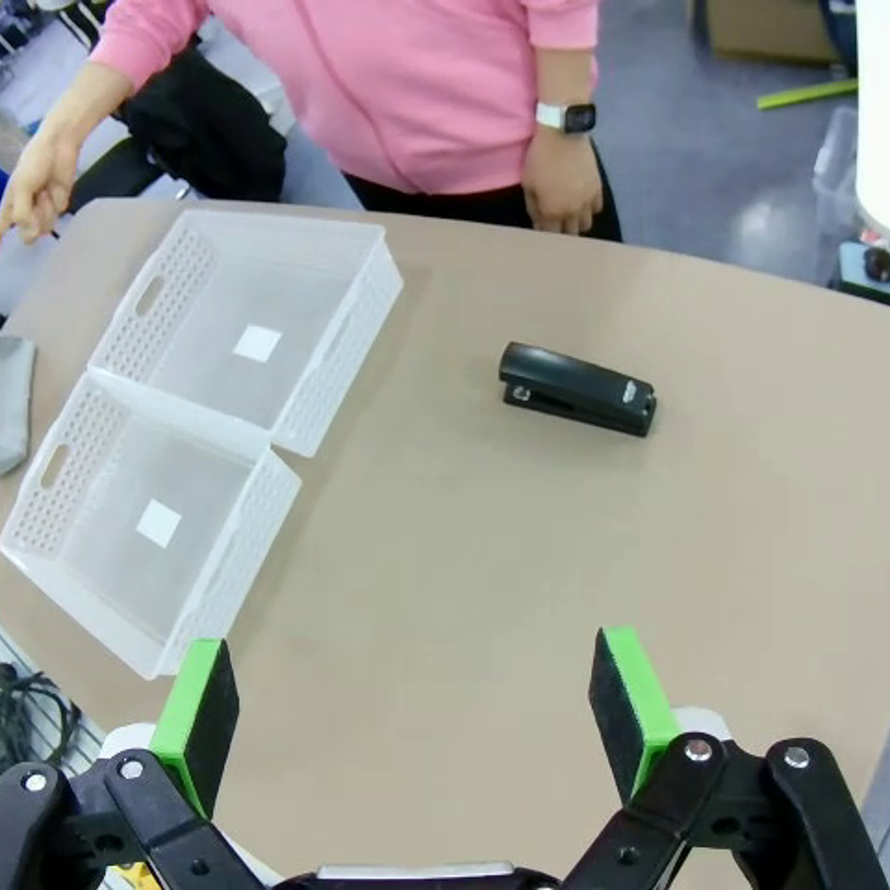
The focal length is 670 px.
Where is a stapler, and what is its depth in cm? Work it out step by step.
Location: (579, 390)
Edge pixels: (500, 369), (654, 408)
Size in the image = √((654 - 500)² + (408 - 369)²) = 159 px
True size ≈ 11.7 cm
Distance = focal length · true size / size in the image = 670 · 11.7 / 159 = 49.3 cm
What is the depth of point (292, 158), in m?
2.341
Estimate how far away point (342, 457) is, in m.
0.580
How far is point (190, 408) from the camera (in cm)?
58.0
